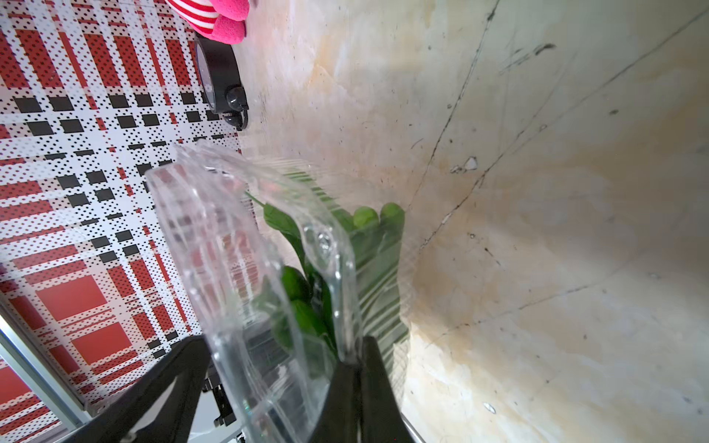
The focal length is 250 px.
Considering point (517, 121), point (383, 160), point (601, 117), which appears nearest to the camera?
point (601, 117)

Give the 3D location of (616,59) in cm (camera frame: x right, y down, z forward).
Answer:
(8.3, -4.7, 7.9)

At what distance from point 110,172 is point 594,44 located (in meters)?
0.613

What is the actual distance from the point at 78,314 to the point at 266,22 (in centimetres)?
57.7

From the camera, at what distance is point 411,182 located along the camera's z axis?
0.161 meters

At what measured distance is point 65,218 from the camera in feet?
1.346

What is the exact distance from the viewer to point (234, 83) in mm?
394

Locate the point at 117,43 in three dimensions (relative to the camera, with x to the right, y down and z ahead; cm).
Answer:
(-38.7, -26.5, 40.3)

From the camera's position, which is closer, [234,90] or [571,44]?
[571,44]

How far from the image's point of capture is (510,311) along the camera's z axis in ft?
0.426

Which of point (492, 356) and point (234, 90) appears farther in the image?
point (234, 90)

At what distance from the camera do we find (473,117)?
0.392 feet

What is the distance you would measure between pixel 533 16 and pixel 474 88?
1.14 inches

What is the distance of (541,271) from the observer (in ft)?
0.370

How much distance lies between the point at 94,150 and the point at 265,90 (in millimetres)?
335

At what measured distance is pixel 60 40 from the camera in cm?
36.7

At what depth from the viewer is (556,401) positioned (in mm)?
123

